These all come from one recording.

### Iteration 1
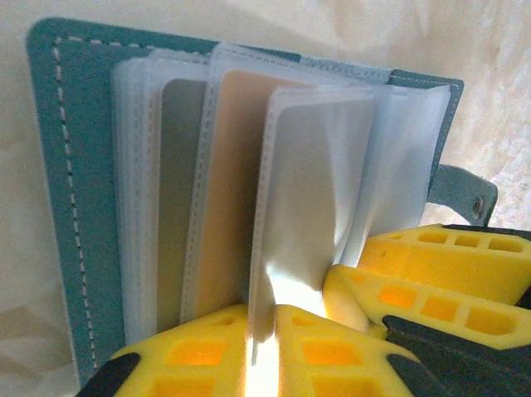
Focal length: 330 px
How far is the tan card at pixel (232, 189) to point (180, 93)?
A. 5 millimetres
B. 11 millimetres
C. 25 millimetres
C.


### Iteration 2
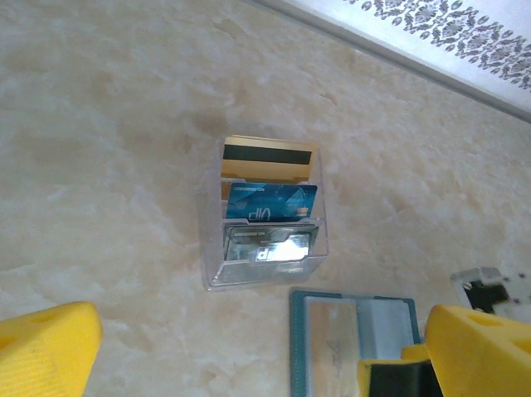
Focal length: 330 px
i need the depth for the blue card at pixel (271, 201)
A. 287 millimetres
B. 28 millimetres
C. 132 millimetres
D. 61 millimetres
A.

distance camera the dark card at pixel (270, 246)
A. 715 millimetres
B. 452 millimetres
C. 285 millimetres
C.


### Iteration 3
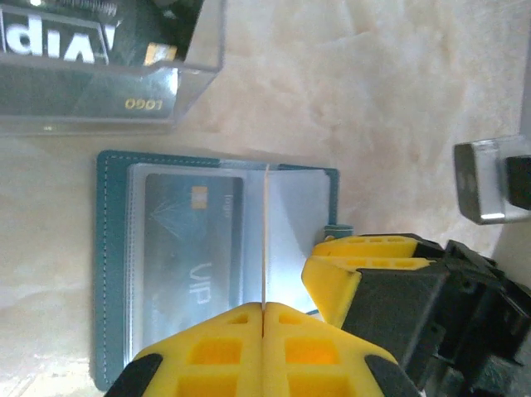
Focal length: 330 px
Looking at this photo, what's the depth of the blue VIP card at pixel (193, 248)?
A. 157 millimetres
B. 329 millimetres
A.

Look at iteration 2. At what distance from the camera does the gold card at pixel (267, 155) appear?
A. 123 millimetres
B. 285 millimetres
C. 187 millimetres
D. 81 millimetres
B.

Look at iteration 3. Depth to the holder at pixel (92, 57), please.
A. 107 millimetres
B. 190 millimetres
A.

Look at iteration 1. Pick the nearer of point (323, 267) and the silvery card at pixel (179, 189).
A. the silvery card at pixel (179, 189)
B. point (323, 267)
A.

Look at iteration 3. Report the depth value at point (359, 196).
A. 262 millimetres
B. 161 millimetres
A.

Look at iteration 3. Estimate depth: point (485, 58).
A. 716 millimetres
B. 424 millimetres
B.

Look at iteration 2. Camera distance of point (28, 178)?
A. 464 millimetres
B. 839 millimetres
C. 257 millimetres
C.

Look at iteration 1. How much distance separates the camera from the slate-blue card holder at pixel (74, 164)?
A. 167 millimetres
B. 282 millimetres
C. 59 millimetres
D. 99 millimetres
C.

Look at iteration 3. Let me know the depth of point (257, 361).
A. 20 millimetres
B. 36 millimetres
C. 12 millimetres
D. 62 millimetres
D.

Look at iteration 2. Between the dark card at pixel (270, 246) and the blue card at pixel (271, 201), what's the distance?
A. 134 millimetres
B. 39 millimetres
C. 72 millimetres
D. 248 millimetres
B.

